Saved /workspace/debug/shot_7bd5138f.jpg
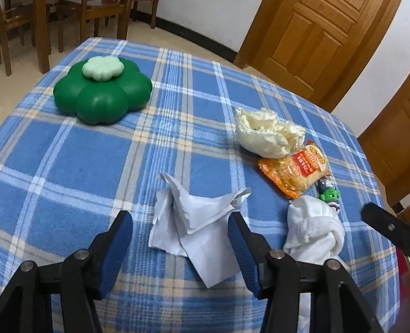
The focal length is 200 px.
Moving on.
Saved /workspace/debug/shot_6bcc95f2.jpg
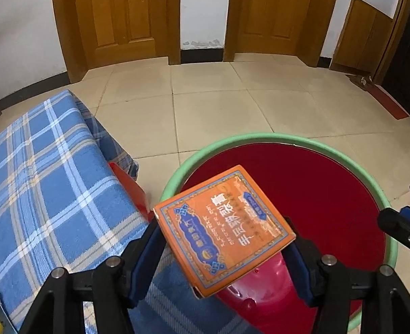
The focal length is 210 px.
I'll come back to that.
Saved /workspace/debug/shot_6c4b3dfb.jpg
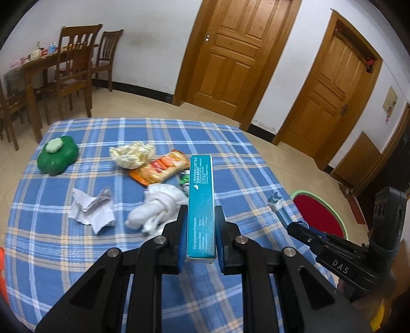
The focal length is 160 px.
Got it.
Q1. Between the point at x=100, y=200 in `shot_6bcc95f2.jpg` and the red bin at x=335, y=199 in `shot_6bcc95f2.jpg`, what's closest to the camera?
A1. The point at x=100, y=200 in `shot_6bcc95f2.jpg`

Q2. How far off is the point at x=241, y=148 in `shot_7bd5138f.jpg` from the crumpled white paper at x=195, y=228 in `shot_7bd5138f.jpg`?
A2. ~10.7 centimeters

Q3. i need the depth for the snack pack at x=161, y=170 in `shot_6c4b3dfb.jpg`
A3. ~24.4 centimeters

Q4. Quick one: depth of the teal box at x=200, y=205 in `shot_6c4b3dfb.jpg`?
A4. ~11.0 centimeters

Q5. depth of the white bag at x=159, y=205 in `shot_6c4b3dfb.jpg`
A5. ~17.6 centimeters

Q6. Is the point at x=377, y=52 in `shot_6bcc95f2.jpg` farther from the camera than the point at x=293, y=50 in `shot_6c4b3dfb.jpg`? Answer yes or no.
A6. Yes

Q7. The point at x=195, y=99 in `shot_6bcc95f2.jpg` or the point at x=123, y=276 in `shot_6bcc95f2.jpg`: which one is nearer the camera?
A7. The point at x=123, y=276 in `shot_6bcc95f2.jpg`

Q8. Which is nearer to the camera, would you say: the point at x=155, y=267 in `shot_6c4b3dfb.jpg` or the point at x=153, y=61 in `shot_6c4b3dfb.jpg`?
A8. The point at x=155, y=267 in `shot_6c4b3dfb.jpg`

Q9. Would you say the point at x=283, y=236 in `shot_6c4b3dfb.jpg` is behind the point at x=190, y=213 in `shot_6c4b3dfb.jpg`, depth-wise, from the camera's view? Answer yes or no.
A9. Yes

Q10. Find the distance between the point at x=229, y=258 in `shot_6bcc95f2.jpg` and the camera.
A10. ~7.6 centimeters

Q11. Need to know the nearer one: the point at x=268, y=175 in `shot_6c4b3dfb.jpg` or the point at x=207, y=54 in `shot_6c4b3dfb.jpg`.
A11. The point at x=268, y=175 in `shot_6c4b3dfb.jpg`

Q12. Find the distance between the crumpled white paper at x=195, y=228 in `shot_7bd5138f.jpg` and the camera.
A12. ~10.9 centimeters

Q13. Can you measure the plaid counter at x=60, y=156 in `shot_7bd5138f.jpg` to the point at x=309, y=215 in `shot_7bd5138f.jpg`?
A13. ~19.4 centimeters

